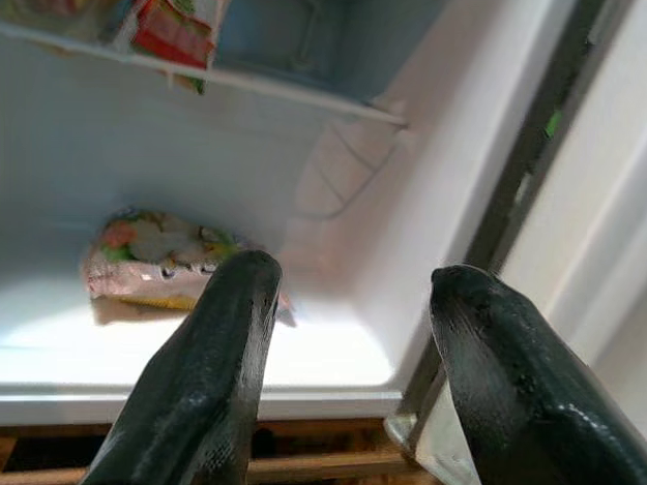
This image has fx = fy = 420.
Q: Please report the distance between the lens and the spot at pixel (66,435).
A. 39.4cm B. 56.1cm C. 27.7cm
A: C. 27.7cm
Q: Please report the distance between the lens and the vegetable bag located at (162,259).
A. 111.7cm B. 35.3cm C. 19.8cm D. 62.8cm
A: B. 35.3cm
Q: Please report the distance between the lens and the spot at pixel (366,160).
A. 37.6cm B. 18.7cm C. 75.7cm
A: A. 37.6cm
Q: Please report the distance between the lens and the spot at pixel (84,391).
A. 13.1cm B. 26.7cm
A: B. 26.7cm
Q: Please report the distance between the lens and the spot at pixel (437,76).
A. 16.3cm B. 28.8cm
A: B. 28.8cm
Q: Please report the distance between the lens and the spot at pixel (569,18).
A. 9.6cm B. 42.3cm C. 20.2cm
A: C. 20.2cm
